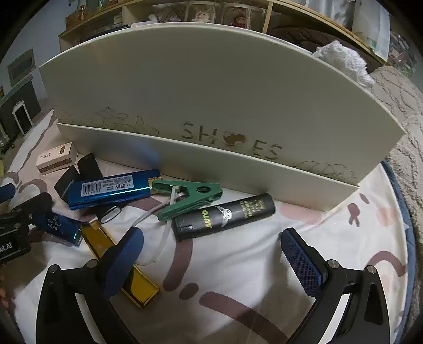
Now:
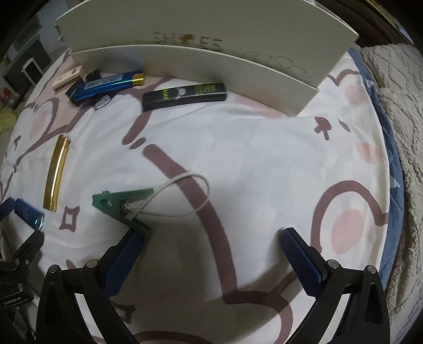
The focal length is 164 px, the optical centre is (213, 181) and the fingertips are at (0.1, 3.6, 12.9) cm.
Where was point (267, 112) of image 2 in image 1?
[312, 218]
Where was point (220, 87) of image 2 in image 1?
[268, 201]
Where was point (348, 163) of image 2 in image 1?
[373, 237]
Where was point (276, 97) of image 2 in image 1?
[319, 202]
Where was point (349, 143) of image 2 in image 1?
[372, 218]
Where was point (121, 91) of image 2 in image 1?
[135, 201]
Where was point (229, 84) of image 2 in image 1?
[275, 193]
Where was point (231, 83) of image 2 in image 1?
[278, 192]
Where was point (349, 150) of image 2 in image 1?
[372, 224]
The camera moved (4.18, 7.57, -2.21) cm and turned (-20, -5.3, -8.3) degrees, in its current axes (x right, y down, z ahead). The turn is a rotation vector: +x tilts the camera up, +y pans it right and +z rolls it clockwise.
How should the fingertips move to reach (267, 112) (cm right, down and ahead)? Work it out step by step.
Same point in image 1: (312, 218)
Lens distortion: too large to triangulate
Estimated depth ≈ 14.5 cm
Right of the camera ≈ 5.4 cm
Down from the camera ≈ -6.9 cm
From the fingertips = (right, down, depth) - fingertips = (5.4, -6.9, 14.5) - (0.1, 3.6, 12.9) = (5.3, -10.5, 1.6) cm
Between the fingers? no
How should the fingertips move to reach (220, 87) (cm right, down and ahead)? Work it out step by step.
Same point in image 1: (268, 201)
Lens distortion: too large to triangulate
Estimated depth ≈ 13.6 cm
Right of the camera ≈ 0.7 cm
Down from the camera ≈ -8.9 cm
From the fingertips = (right, down, depth) - fingertips = (0.7, -8.9, 13.6) - (0.1, 3.6, 12.9) = (0.6, -12.5, 0.7) cm
Between the fingers? no
